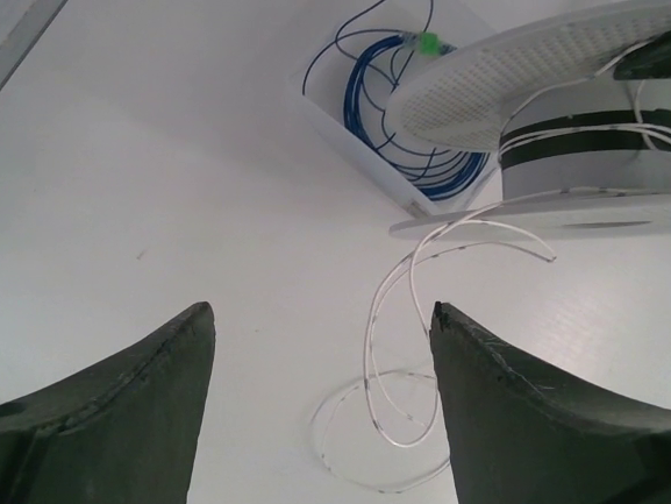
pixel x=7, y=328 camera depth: 39.3 centimetres
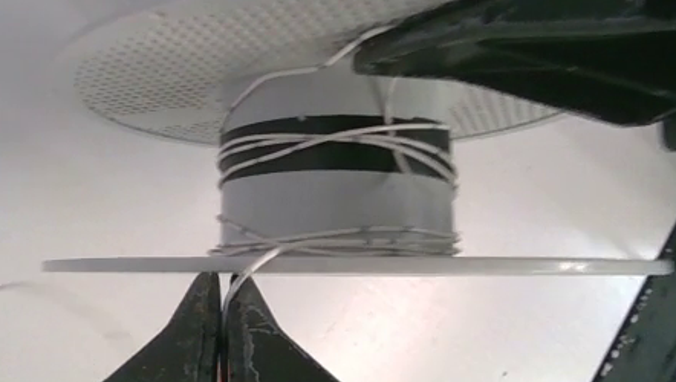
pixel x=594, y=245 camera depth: 54.7 centimetres
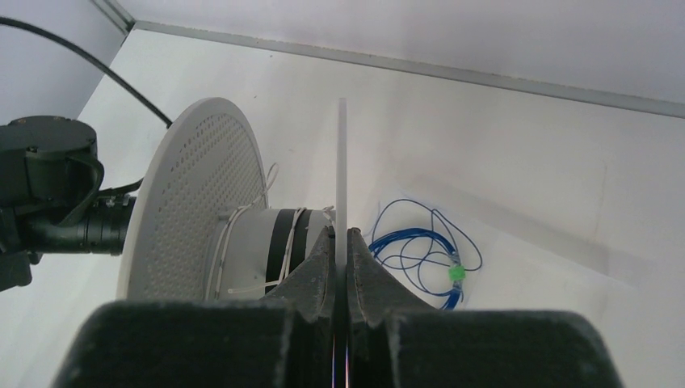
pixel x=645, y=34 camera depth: 40.2 centimetres
